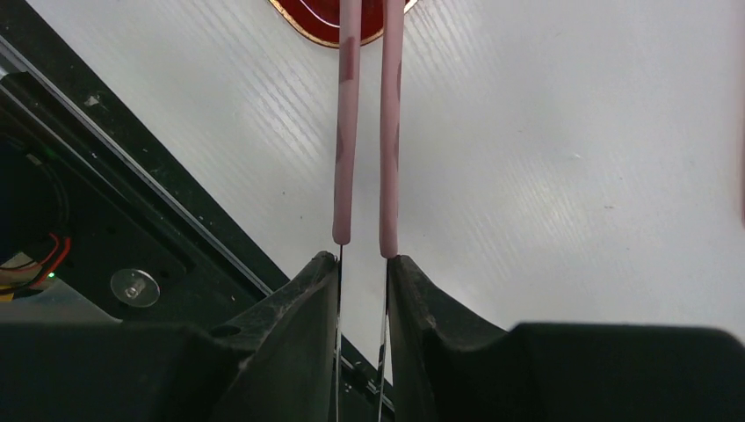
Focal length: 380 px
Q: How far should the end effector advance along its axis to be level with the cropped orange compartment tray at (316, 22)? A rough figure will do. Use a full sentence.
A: Counting only the direction the gripper points, the cropped orange compartment tray at (316, 22) is ahead of the jaw tips by 10 centimeters.
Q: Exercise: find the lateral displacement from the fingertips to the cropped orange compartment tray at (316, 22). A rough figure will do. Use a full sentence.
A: Measured left/right from the fingertips, the cropped orange compartment tray at (316, 22) sits 2 centimeters to the left.
